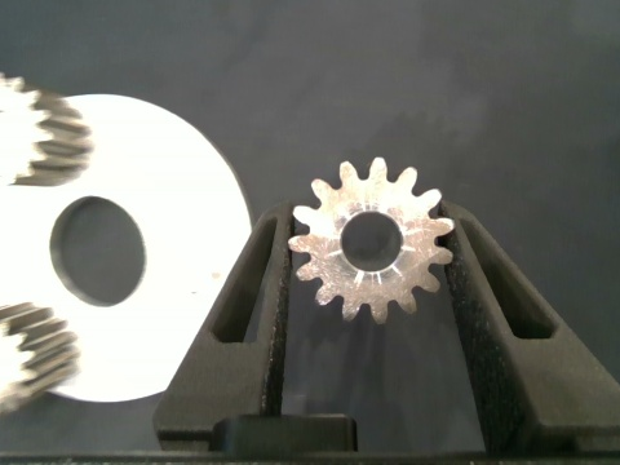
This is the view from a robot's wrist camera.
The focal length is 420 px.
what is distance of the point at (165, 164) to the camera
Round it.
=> 18 centimetres.
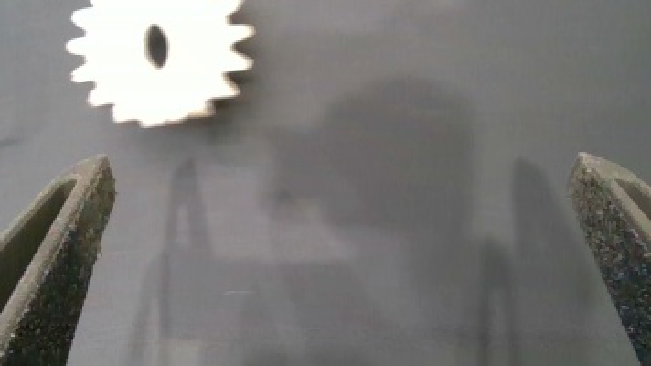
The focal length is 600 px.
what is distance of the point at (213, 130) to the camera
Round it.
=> 18 centimetres.
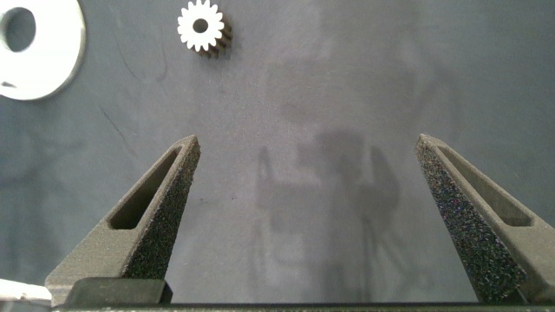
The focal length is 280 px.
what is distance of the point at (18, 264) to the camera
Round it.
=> 32 centimetres.
